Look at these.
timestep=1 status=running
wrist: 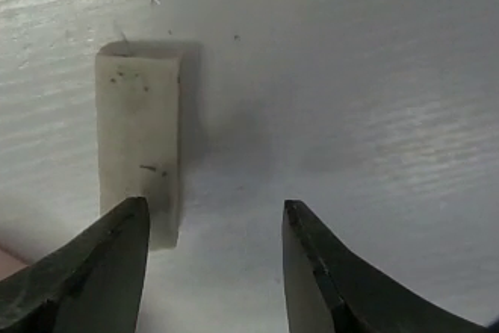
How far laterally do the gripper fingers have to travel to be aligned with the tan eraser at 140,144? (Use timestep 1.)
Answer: Left 0.7 in.
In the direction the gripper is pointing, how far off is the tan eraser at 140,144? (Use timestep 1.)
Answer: 0.4 in.
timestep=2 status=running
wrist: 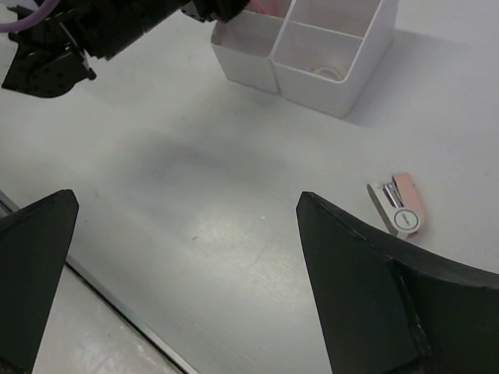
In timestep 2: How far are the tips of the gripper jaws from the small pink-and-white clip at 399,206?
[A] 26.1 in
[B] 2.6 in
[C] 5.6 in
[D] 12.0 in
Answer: [D] 12.0 in
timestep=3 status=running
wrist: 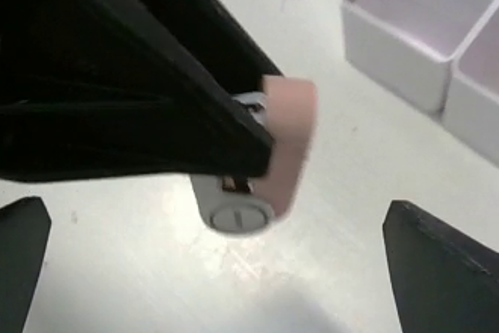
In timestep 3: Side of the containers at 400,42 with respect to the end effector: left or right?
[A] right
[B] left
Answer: [A] right
